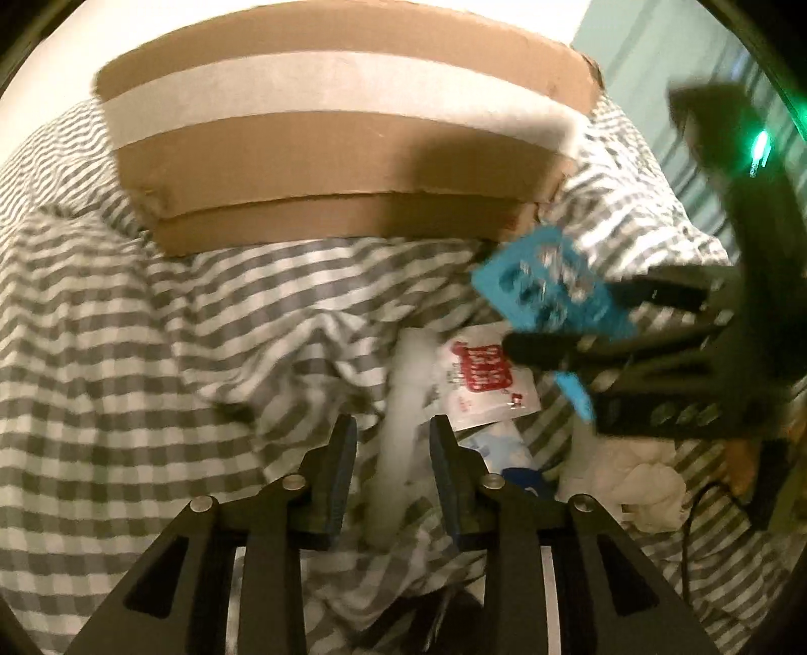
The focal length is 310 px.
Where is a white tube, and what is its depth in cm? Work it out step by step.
Pixel: (401, 417)
Edge pixels: (378, 434), (415, 441)
Size in the image = sqrt((415 - 378)^2 + (441 - 434)^2) = 38 px
Physical size: about 2.3 cm
Depth = focal length * physical size / size in the image = 310 * 2.3 / 38 = 18.8 cm
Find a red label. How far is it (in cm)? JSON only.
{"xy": [478, 377], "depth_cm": 20.0}
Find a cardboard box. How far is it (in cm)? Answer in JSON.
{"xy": [343, 151], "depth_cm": 13.6}
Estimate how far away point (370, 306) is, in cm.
19.7
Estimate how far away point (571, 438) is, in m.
0.18
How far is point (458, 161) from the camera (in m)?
0.15
